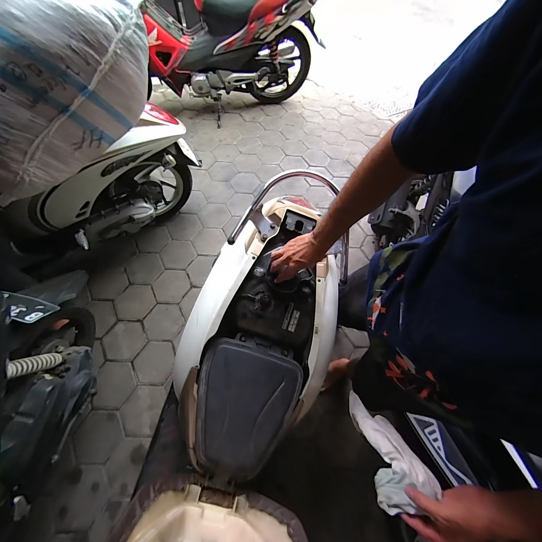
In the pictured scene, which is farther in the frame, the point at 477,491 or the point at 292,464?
the point at 292,464

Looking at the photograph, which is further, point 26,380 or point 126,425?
point 126,425

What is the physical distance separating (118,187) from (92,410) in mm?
1037

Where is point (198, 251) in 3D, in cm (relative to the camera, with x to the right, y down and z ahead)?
(-44.2, -12.1, 149.4)

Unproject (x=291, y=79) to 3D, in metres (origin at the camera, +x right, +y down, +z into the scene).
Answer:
(0.186, -1.706, 2.186)

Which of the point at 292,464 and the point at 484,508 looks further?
the point at 292,464

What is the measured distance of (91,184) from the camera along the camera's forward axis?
3.259 feet

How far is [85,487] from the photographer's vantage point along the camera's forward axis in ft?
3.287

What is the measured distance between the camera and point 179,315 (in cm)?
131.0

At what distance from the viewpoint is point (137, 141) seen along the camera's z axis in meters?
1.001

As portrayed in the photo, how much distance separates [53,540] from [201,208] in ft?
5.341

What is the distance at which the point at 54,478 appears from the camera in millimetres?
1008

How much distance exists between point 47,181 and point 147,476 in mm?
927

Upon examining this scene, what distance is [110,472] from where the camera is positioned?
1.000 metres

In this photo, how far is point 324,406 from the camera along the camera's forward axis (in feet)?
3.733

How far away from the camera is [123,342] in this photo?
1.251 meters

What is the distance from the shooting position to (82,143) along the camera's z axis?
2.297ft

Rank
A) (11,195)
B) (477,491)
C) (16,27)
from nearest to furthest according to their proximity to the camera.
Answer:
(477,491), (16,27), (11,195)

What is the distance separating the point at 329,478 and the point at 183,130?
166.8 cm

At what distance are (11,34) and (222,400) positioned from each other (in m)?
0.907

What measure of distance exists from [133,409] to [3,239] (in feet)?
3.083

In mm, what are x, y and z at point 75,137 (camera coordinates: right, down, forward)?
(-537, -367, 675)

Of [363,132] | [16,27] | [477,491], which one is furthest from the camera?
[363,132]
